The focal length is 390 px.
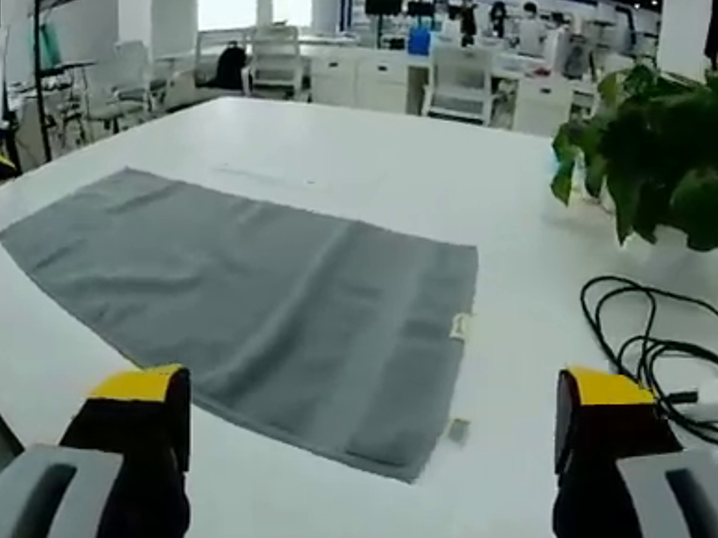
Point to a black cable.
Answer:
(666, 357)

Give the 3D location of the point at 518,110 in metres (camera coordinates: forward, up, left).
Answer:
(2.399, 1.067, -1.120)

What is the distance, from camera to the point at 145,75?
2.777 meters

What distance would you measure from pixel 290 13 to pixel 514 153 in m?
6.054

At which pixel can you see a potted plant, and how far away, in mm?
(685, 160), 329 mm

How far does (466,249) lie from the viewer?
1.705 feet

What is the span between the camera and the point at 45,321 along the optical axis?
34.4cm

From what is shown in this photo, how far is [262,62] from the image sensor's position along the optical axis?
2748 mm

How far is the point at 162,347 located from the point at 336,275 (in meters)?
0.217

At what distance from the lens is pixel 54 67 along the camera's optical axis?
1328 millimetres

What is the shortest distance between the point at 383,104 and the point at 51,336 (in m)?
2.756

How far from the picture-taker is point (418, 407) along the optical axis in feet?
1.042

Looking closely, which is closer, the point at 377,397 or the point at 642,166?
the point at 377,397

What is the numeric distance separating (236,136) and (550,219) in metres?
0.734

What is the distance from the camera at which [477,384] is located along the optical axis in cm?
33.6

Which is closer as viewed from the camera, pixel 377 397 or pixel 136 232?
pixel 377 397

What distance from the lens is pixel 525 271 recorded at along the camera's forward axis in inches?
18.82

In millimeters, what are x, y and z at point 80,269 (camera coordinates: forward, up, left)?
(426, -18, 367)

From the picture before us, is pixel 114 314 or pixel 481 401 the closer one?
pixel 481 401
